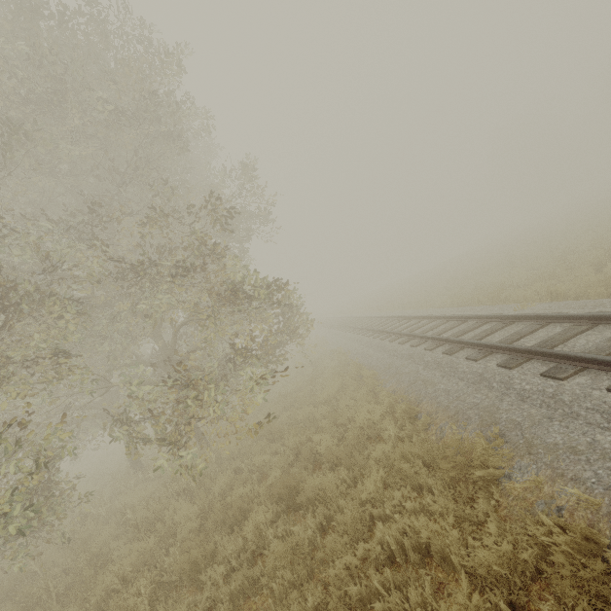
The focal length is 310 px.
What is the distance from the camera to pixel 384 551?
4145mm

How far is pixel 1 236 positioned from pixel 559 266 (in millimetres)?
17590

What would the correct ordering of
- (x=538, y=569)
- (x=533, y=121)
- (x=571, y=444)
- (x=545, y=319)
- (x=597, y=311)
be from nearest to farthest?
(x=538, y=569), (x=571, y=444), (x=597, y=311), (x=545, y=319), (x=533, y=121)

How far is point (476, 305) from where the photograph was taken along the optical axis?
13358mm

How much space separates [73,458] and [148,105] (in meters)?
13.7

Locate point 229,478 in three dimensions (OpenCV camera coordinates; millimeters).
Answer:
(-1787, 4046, 7295)

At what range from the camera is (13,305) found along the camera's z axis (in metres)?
5.41

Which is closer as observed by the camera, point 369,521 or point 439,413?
point 369,521

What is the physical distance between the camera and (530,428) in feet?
14.5

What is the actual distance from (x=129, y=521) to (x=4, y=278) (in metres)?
6.40

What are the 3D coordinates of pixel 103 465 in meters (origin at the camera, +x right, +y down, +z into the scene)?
(-10.23, 8.11, 15.77)

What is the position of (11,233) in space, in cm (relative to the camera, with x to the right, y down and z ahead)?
(-584, -144, 615)

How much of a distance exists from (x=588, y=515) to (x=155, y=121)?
12421 mm

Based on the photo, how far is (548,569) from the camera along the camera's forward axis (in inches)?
107

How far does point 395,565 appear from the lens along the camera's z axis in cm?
398

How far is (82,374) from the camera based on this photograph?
19.7 feet

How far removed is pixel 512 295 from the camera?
12.6 meters

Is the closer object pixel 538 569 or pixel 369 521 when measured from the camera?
pixel 538 569

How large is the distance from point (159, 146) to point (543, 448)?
1366 cm

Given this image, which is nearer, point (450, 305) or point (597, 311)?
point (597, 311)

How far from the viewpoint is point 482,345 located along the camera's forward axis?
7.40 metres

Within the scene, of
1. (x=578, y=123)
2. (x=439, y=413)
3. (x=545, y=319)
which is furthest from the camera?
(x=578, y=123)
